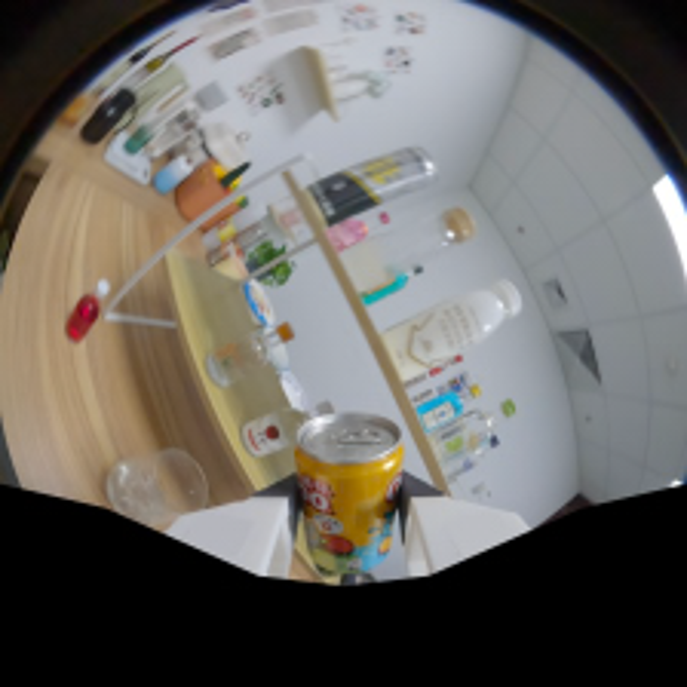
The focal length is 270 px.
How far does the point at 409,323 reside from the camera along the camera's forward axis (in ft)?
0.78

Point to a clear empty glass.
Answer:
(154, 486)

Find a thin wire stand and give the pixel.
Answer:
[154,277]

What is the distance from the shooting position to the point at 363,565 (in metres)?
0.10

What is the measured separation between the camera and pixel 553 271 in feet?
4.95

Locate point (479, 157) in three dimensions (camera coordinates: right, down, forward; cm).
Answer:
(108.3, -149.3, 151.2)

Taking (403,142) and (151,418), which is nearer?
(151,418)

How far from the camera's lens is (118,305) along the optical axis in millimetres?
304

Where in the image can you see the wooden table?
(62, 246)

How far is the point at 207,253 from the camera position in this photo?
70.1cm

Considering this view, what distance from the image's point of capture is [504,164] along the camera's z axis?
1.35 metres

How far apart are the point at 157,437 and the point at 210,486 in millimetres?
116

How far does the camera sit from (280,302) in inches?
83.57

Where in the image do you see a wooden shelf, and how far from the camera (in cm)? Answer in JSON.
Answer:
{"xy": [345, 268], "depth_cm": 24.1}

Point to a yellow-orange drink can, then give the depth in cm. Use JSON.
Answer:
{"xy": [351, 489], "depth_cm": 9.0}

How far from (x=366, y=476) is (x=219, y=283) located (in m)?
0.36

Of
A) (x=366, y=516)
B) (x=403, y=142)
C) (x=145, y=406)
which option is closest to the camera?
(x=366, y=516)

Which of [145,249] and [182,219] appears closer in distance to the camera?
[145,249]

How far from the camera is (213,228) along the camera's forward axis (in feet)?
2.32

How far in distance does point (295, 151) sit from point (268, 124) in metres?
0.25

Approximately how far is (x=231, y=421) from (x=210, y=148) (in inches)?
32.09

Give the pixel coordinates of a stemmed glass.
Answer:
[231,363]

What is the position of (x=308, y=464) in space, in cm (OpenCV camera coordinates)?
(-1.3, 4.5, 9.5)
